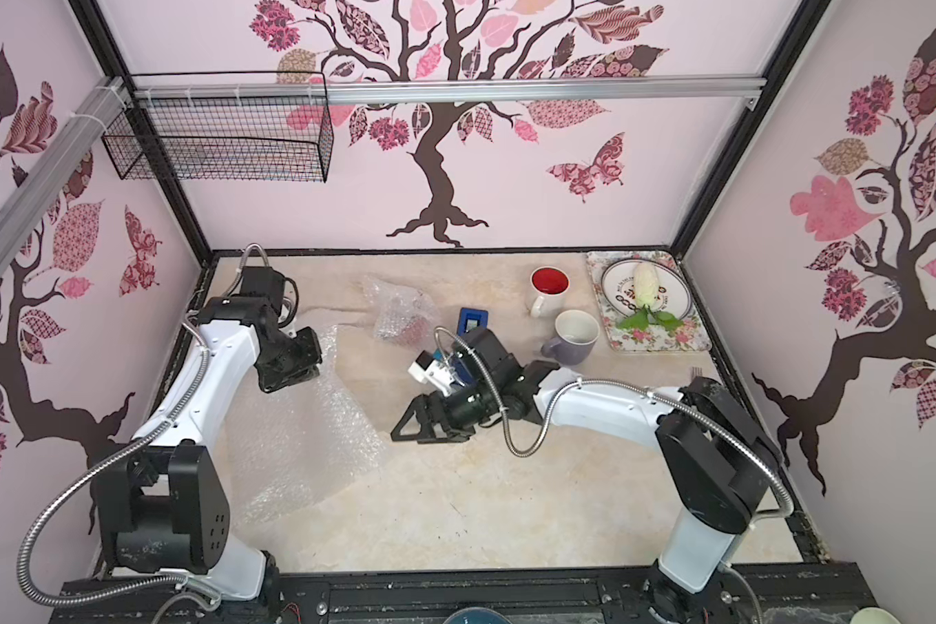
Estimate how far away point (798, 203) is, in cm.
89.2
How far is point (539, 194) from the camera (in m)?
1.169
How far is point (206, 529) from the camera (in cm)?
45.5
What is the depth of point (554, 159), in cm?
109.3
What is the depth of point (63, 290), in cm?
78.8
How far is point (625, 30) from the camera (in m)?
0.886
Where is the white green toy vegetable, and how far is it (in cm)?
(646, 278), 112.7 cm
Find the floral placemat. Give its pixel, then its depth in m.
(691, 334), 1.071 m
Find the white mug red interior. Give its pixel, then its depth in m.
(548, 286), 1.075 m
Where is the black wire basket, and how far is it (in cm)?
(279, 127), 96.6 cm
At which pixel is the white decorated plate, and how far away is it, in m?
(675, 295), 1.129 m
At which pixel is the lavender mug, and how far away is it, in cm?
(576, 333), 104.7 cm
